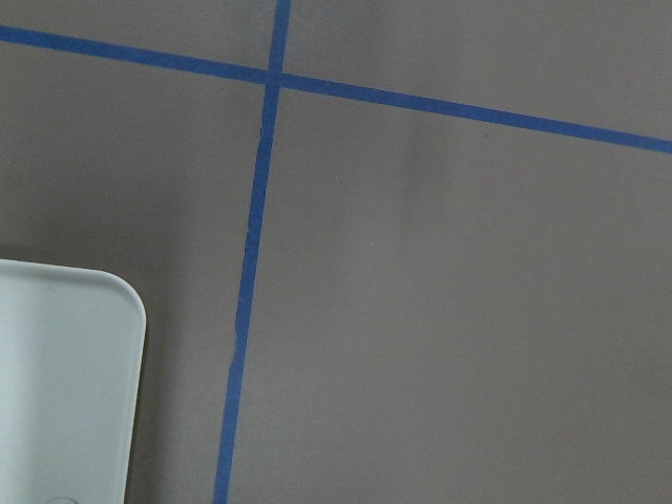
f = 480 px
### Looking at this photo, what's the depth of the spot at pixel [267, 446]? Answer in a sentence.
The spot at pixel [267, 446] is at a depth of 353 mm.

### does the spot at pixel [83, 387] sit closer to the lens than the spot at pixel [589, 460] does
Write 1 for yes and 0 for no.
1

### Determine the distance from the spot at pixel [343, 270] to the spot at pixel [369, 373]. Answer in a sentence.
The vector from the spot at pixel [343, 270] to the spot at pixel [369, 373] has a length of 80 mm.

